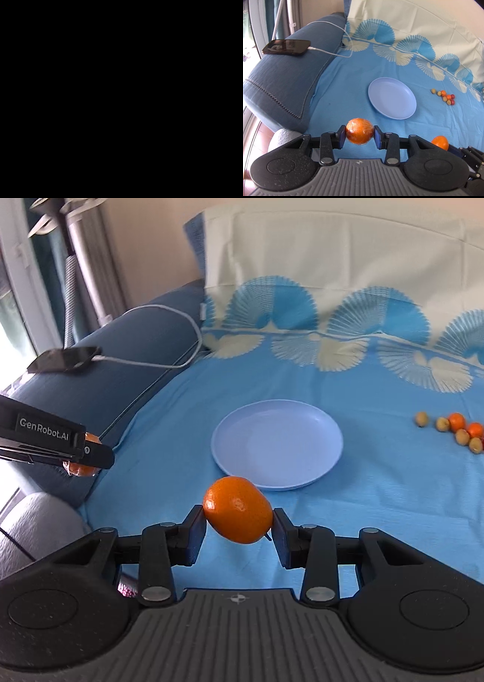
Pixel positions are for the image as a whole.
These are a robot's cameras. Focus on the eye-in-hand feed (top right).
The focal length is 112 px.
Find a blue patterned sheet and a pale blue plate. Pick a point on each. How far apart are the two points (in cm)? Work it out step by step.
Blue patterned sheet: at (348, 84), depth ~ 42.1 cm
Pale blue plate: at (392, 98), depth ~ 41.4 cm
Gap in the image plane ~ 17.3 cm
Depth gap = 42.1 - 41.4 = 0.7 cm
Distance = sqrt(gap in the image plane**2 + depth gap**2) = sqrt(17.3**2 + 0.7**2) = 17.3 cm
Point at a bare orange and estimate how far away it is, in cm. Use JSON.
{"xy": [440, 142], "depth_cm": 14.1}
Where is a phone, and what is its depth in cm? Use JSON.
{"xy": [286, 47], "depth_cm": 24.8}
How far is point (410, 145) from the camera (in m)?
0.082
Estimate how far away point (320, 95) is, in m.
0.373
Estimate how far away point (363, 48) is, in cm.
60.3
